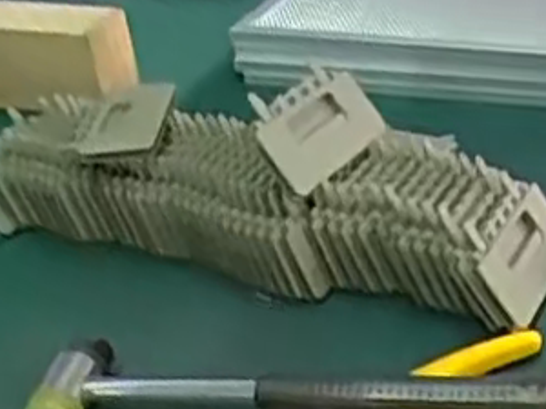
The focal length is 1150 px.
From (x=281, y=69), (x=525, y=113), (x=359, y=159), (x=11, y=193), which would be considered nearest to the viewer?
(x=359, y=159)

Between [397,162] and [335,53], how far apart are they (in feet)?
0.71

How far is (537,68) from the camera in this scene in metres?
0.73

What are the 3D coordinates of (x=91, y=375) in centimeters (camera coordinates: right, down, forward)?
(-8.4, 7.9, 53.8)

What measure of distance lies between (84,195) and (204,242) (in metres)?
0.08

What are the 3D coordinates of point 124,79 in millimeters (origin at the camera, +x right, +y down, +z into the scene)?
(-100, -85, 804)

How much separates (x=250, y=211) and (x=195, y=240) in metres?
0.05

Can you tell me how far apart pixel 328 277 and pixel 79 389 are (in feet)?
0.45

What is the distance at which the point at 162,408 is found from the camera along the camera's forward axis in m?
0.52

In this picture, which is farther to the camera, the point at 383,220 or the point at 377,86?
the point at 377,86

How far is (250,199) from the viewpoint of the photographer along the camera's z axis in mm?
595

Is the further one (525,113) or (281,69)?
(281,69)

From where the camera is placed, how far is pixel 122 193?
64.6cm

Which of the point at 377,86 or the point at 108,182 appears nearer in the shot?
the point at 108,182

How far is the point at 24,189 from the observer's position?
2.236 ft

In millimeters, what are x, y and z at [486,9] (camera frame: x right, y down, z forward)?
(179, -163, 966)

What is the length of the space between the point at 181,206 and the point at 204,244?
0.079 feet

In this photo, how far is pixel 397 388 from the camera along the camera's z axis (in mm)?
485

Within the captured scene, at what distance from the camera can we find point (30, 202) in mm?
684

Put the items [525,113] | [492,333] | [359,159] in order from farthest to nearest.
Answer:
[525,113], [359,159], [492,333]

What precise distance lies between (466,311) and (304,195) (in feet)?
0.34

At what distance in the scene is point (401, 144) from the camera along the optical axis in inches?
24.23

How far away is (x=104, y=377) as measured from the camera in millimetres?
543
